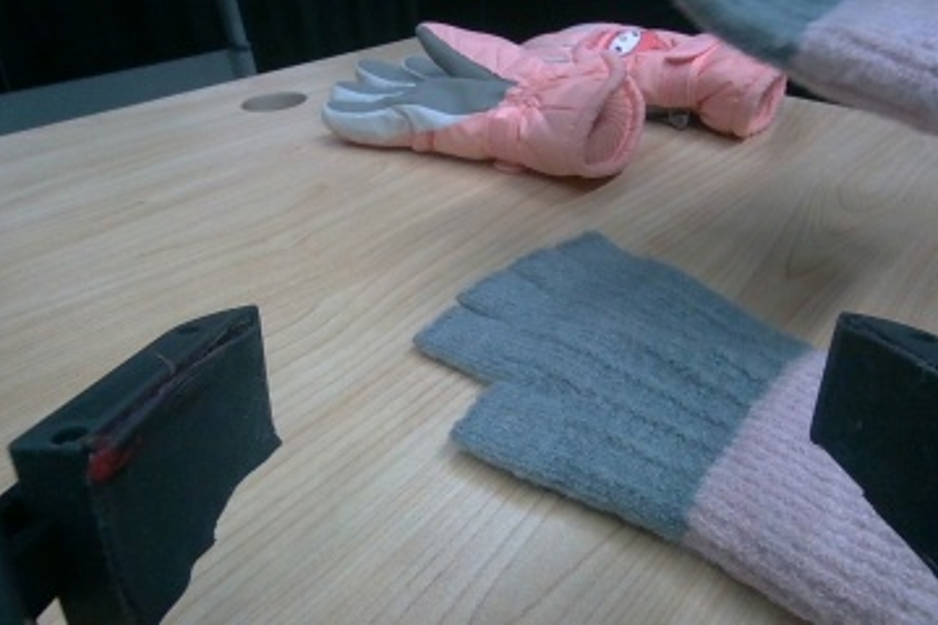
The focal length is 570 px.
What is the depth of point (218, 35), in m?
1.533
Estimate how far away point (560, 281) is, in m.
0.213
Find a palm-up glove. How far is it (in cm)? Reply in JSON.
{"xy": [693, 74], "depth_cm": 34.0}
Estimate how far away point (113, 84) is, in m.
1.369
